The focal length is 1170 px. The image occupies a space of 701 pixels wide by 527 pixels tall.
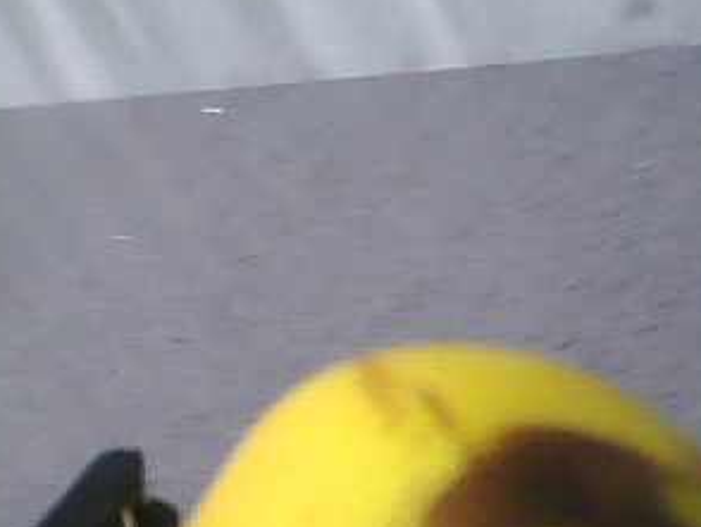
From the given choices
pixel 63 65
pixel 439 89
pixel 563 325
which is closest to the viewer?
pixel 563 325

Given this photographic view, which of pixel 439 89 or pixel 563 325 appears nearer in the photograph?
pixel 563 325

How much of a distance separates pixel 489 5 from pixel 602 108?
103mm

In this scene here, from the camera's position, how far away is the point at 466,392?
0.250 ft

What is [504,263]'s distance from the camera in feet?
1.867

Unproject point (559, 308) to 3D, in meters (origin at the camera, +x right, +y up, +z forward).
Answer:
(0.093, -0.020, 0.527)

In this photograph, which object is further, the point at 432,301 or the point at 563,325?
the point at 432,301

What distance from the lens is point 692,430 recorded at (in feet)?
1.458

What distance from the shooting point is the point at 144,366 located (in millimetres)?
641

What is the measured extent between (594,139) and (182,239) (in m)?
0.264

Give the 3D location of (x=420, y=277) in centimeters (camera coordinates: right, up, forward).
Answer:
(3.5, -0.7, 58.9)

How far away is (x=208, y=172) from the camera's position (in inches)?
30.73

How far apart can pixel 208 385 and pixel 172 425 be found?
1.09 inches

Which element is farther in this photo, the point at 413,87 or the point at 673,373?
the point at 413,87

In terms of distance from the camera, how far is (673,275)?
51.0cm

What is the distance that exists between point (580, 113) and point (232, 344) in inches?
8.88

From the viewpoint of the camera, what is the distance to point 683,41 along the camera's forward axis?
63.8 cm

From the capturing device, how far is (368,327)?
0.578m

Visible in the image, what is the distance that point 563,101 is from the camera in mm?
654

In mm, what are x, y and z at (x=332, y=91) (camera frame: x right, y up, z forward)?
(-12, 117, 791)

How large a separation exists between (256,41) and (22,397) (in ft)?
0.983

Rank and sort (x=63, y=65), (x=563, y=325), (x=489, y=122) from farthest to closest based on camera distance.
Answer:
1. (x=63, y=65)
2. (x=489, y=122)
3. (x=563, y=325)
